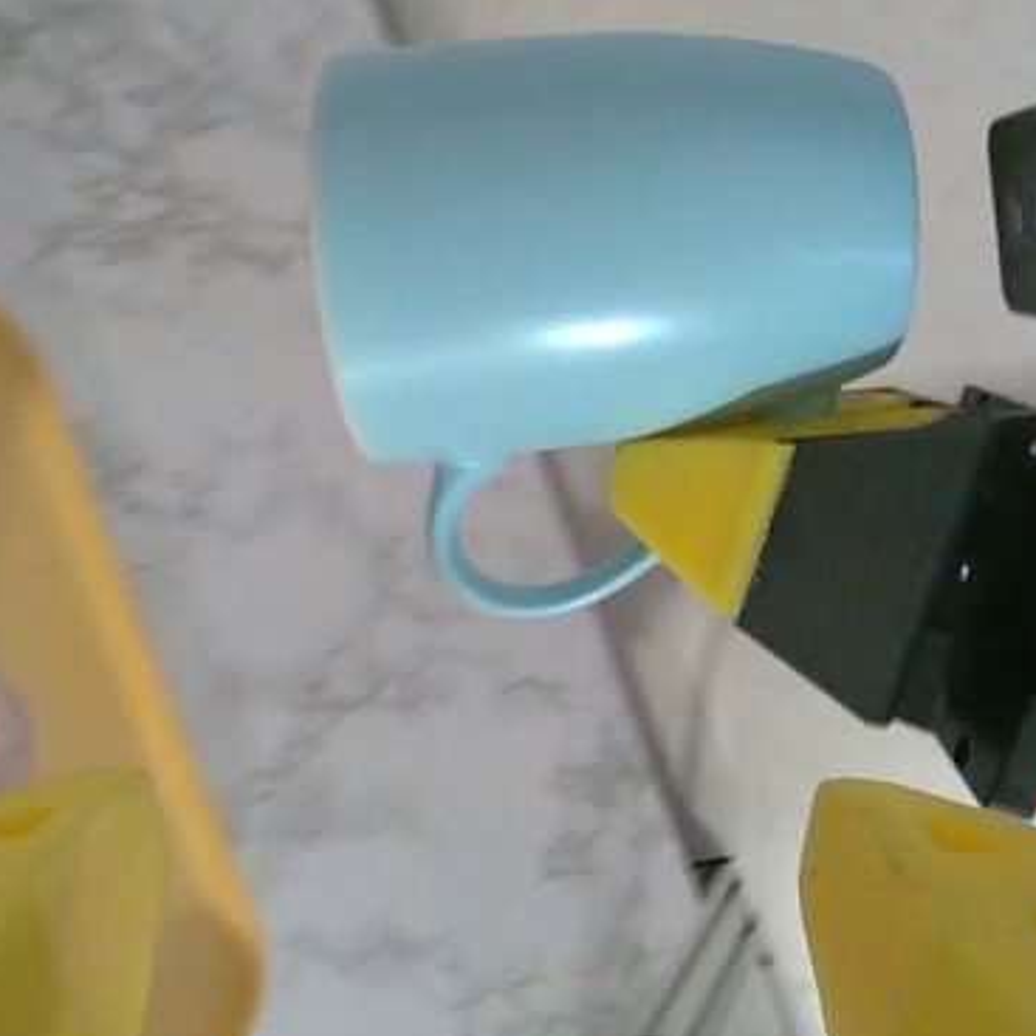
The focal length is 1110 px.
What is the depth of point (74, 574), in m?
0.379
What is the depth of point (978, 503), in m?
0.197
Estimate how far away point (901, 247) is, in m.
0.190
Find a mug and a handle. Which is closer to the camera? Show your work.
Mug: pixel (588, 238), depth ~ 18.6 cm
Handle: pixel (458, 478), depth ~ 22.6 cm
Depths: 18.6 < 22.6
Closer to the camera: mug
